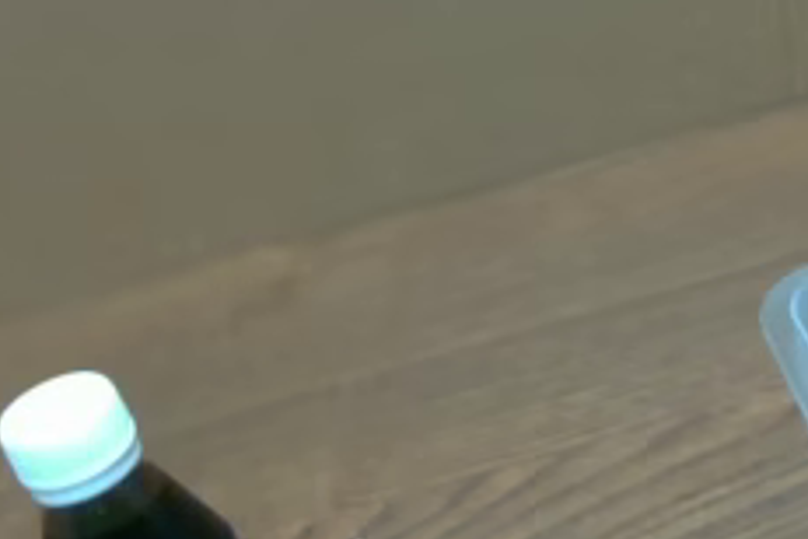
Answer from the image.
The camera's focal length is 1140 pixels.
Would the white cap at pixel [64, 425] get closer to the centre if the camera's view shifted right? Format: JSON
=> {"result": "no"}
If the camera were level and pointing due south, would the white cap at pixel [64, 425] be toward the east or west? Format: JSON
=> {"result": "east"}
